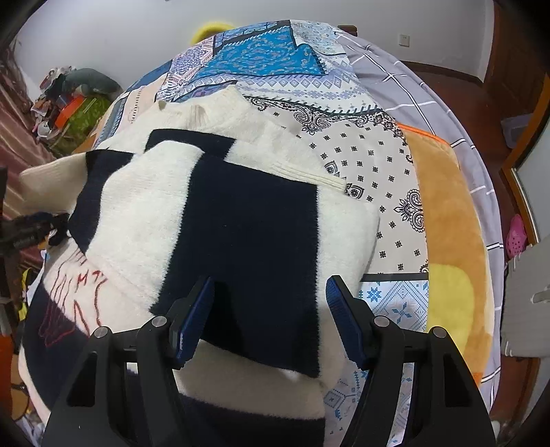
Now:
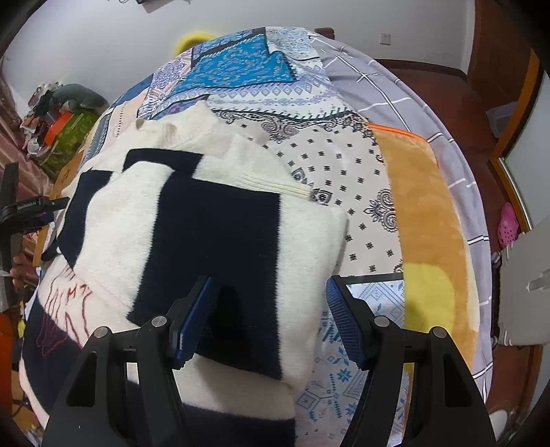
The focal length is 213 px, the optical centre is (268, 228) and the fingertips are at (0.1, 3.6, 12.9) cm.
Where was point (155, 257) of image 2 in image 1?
[183, 244]
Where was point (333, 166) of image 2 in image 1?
[365, 162]
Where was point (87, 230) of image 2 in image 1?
[102, 213]
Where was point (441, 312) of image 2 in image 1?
[461, 315]
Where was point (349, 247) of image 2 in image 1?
[379, 244]
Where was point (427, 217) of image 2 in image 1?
[451, 220]
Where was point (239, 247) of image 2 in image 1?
[277, 237]
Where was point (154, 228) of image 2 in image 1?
[183, 212]
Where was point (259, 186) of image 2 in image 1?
[294, 175]
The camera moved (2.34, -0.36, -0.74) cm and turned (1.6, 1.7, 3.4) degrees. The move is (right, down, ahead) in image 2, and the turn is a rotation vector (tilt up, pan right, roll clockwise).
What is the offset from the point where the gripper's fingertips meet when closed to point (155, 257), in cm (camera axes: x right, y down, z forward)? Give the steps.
Same point in image 1: (183, 244)
Lens distortion: too large to triangulate
Depth ≈ 13.9 cm
Right of the camera ≈ -8.3 cm
Down from the camera ≈ 2.1 cm
From the fingertips = (right, down, depth) - fingertips = (-8.3, 2.1, 13.9) - (0.1, 3.6, 12.9) = (-8.4, -1.5, 1.0) cm
Between the fingers? no
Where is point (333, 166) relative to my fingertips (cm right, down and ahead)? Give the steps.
Same point in image 1: (365, 162)
Lens distortion: too large to triangulate
Depth ≈ 21.8 cm
Right of the camera ≈ 7.1 cm
Down from the camera ≈ -6.8 cm
From the fingertips = (right, down, depth) - fingertips = (7.1, -6.8, 21.8) - (0.1, 3.6, 12.9) = (7.0, -10.4, 8.9) cm
Between the fingers? no
